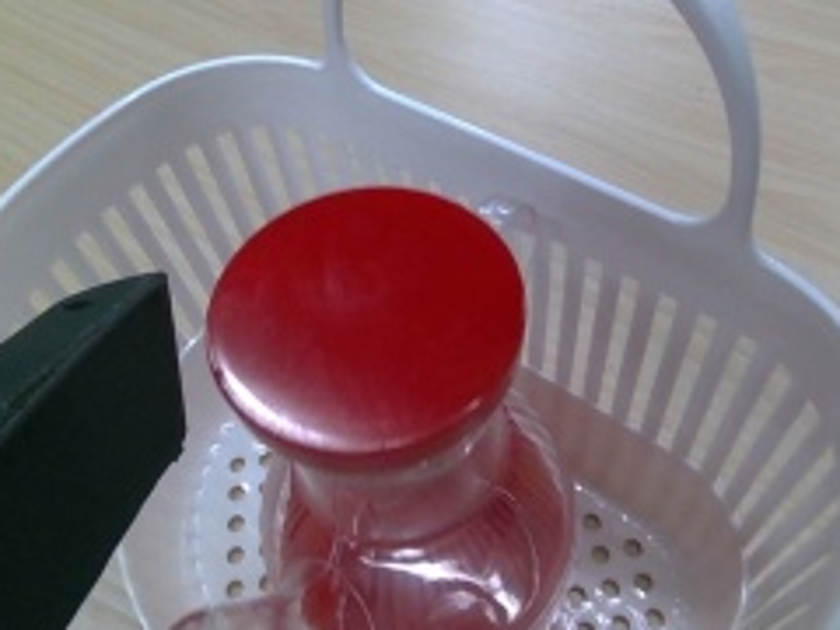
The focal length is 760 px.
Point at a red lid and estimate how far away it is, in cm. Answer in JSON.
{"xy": [369, 299], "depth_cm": 10.3}
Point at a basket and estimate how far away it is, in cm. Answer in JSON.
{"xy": [701, 383], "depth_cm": 15.4}
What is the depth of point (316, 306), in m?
0.103
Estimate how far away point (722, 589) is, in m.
0.174
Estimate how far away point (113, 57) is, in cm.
34.6
